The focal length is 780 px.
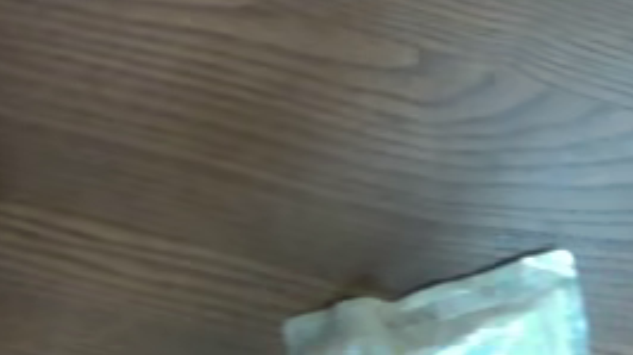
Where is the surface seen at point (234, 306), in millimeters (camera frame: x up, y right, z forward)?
(-65, -39, 402)

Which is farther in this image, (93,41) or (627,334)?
(93,41)

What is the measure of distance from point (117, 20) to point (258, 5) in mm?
67

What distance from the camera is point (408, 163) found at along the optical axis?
0.39m

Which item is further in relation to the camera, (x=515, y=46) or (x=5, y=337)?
(x=5, y=337)

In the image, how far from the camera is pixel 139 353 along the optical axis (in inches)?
16.05

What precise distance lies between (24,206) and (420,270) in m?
0.19

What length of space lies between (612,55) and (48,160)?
284mm

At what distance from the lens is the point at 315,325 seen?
0.39m

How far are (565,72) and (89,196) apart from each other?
24.3 cm

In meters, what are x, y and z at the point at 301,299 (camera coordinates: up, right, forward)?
(-0.061, -0.006, 0.398)

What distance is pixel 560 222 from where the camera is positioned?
38.2 centimetres

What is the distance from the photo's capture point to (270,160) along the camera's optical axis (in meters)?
0.40

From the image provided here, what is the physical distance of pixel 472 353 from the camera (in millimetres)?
359

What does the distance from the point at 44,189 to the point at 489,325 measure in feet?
0.74

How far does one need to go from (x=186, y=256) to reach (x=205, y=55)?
99 millimetres

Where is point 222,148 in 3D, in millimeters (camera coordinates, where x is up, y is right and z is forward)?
(13, -43, 404)

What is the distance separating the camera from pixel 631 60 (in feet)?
1.25

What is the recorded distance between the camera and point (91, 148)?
0.41 m

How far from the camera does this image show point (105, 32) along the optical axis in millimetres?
413
